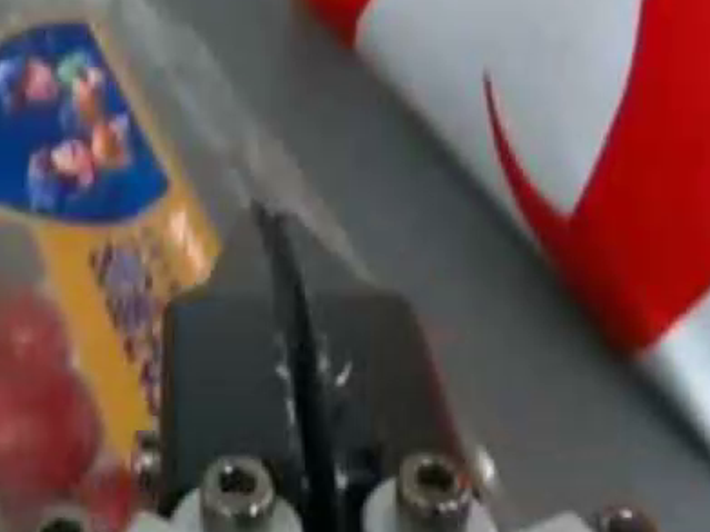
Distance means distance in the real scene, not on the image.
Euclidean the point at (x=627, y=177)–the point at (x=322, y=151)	4.5 in
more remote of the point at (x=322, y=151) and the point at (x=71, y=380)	the point at (x=322, y=151)
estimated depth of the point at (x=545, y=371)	12.4 in
